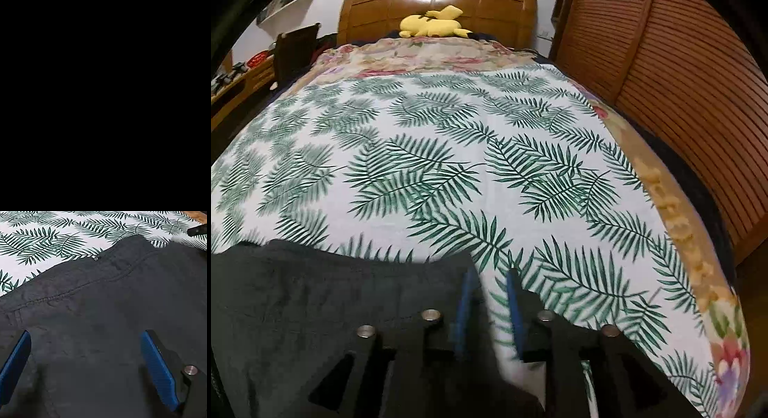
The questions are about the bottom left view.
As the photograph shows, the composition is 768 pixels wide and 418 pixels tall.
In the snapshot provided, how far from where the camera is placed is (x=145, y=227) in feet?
1.537

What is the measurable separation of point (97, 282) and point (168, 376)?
0.559 feet

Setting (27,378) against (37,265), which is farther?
(37,265)

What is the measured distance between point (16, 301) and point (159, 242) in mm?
357

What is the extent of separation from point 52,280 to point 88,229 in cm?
25.4

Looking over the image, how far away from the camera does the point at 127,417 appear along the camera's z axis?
0.126 m

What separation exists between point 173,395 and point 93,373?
0.088 m

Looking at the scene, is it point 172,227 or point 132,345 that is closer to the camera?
point 132,345

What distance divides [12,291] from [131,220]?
42.5 centimetres

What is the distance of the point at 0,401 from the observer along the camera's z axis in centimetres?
6.4

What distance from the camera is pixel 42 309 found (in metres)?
0.194

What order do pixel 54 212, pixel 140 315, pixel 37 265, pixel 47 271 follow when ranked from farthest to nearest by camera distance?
pixel 54 212 > pixel 37 265 > pixel 47 271 > pixel 140 315

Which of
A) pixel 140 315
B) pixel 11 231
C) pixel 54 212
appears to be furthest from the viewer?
pixel 54 212

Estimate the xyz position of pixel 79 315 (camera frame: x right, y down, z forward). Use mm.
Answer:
(-25, 1, 194)

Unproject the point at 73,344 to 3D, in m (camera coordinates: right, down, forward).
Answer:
(-0.027, 0.028, 0.168)

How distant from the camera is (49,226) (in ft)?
1.356

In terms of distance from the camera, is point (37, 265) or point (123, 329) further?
point (37, 265)

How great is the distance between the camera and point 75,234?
0.393m

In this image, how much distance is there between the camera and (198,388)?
7.0cm

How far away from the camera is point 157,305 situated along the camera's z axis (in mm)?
214

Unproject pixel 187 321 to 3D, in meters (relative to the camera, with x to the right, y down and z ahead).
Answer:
(0.099, 0.011, 0.202)

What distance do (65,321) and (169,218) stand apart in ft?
1.863

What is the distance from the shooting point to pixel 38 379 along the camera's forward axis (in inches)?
5.51
